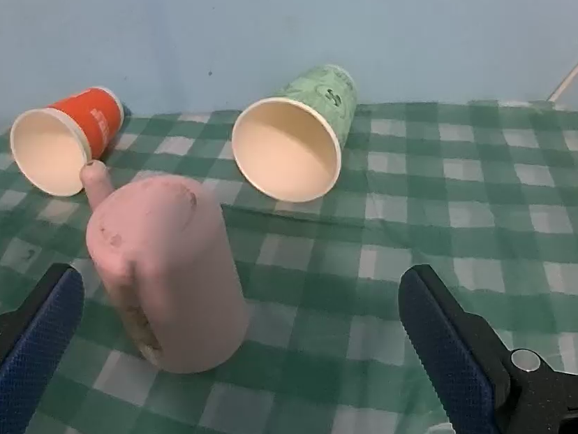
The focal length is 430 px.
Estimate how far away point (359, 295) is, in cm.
25.5
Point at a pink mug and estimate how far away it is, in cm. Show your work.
Pixel: (156, 239)
Opposite edges: (100, 278), (228, 244)
Size in pixels = sqrt((228 - 100)**2 + (278 - 244)**2) = 132 px
Actual size ~ 6.2 cm
Depth = focal length * actual size / size in pixels = 430 * 6.2 / 132 = 20.2 cm
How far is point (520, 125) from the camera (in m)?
0.37
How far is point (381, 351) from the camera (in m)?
0.22
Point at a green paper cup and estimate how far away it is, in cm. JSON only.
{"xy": [288, 138], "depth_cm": 37.2}
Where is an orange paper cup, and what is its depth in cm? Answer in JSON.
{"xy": [56, 138], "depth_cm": 40.6}
